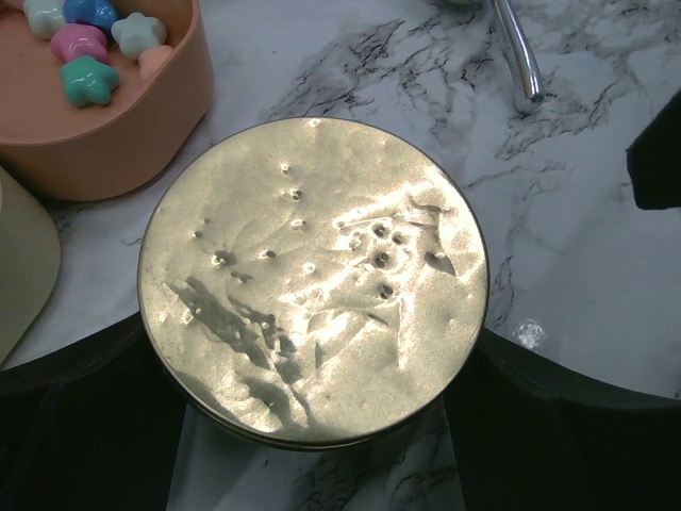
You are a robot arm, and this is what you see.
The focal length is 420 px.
Query: From this vantage point, how far off is the spot at <118, 266>? I need it in cm.
Result: 16.2
Query: Range to the spot at <517, 264>? I need it in cm.
Result: 17.5
Query: Is distance camera to the spot at <502, 306> smaller than 10 centimeters? Reply YES or NO.
Result: NO
Query: How far from the camera would you say the spot at <218, 368> is? I need it in cm.
Result: 8.6
Query: what is distance between the spot at <517, 264> and the spot at <218, 368>
I need it in cm.
Result: 13.5
Query: please estimate depth for the spot at <359, 268>
I need it in cm.
Result: 9.7
Query: Guess how far the spot at <90, 360> is from the lens. I need it in cm.
Result: 8.8
Query: The spot at <51, 437> — depth? I need it in cm.
Result: 6.1
